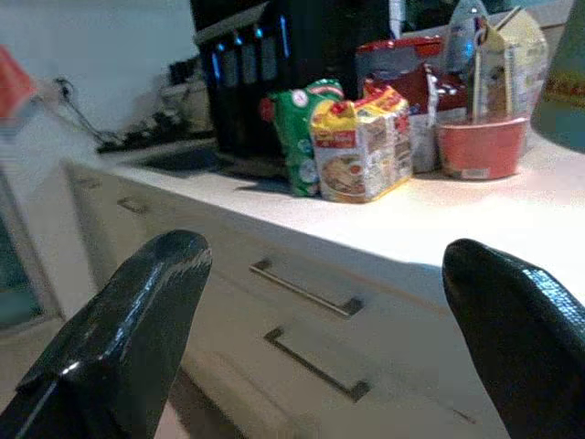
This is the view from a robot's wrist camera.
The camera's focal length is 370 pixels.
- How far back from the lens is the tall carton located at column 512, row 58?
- about 55.9 centimeters
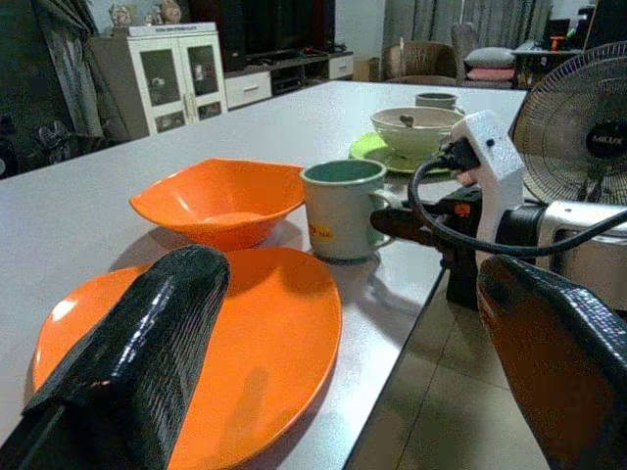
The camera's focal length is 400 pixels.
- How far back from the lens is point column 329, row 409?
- about 24.5 centimeters
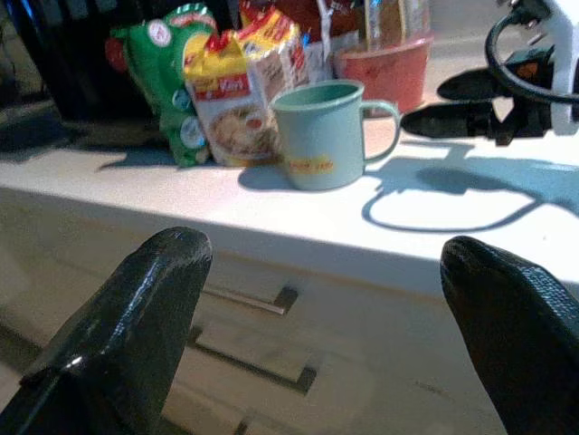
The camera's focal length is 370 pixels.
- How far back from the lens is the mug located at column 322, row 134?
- about 30.8 centimeters
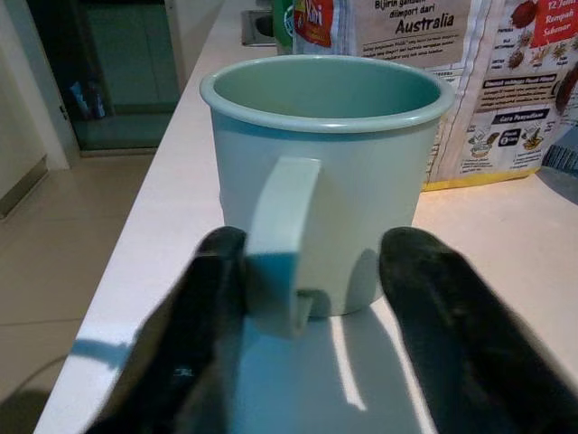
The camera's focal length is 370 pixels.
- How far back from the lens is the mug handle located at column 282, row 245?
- about 8.2 centimeters
